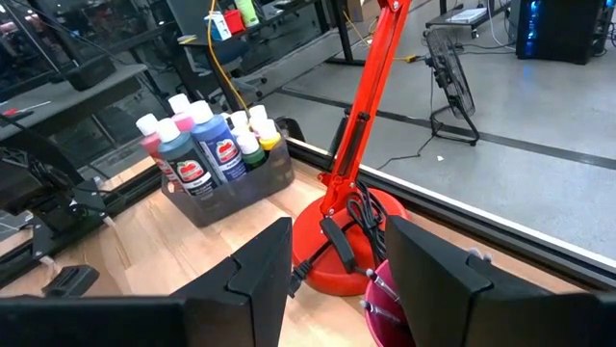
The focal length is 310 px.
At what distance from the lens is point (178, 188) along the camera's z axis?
459mm

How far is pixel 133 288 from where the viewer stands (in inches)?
16.75

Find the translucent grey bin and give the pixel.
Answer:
(242, 194)

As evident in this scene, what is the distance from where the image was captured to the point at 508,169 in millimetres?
1523

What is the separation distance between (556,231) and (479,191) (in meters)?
0.34

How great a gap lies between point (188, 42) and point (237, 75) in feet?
3.78

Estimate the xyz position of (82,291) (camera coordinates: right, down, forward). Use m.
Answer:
(-0.252, 0.128, 0.336)

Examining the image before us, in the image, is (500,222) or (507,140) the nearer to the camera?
(500,222)

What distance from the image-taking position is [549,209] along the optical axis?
4.231ft

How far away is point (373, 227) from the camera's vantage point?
12.58 inches

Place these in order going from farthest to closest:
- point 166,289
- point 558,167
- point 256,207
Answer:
point 558,167 → point 256,207 → point 166,289

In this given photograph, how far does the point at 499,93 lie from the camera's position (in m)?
2.06

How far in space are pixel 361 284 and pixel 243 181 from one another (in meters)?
0.24

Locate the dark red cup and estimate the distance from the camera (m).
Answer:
[385,323], 0.183 m

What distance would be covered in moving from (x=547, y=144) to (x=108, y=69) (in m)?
1.94

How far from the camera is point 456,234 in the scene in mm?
344

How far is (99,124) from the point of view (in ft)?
11.15

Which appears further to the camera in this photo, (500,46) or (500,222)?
(500,46)

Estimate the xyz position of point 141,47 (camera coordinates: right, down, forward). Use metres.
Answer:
(-1.820, -1.325, 3.272)
